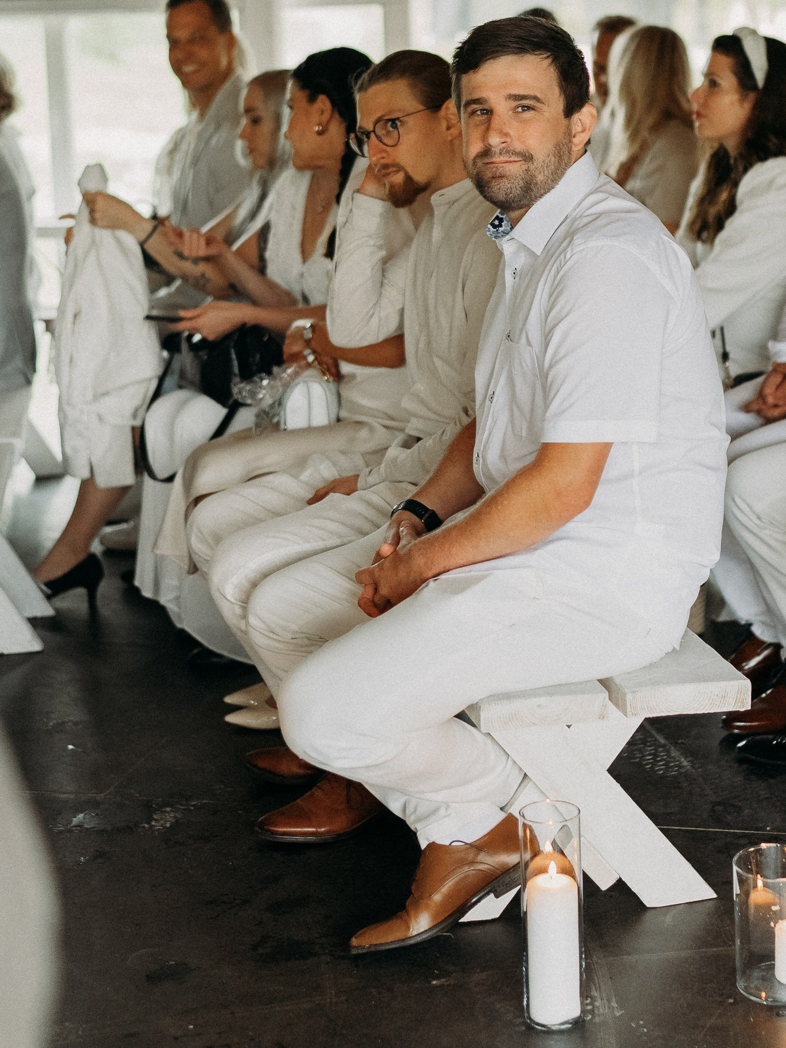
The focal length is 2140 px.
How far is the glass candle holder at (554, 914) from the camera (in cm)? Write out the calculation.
Endpoints: (548, 799), (554, 1029)
True size ≈ 28.4 cm
Apparent size = √((554 − 548)² + (1029 − 799)²) = 230 px
Distance from the camera = focal length × true size / apparent size = 2140 × 28.4 / 230 = 264.2 cm
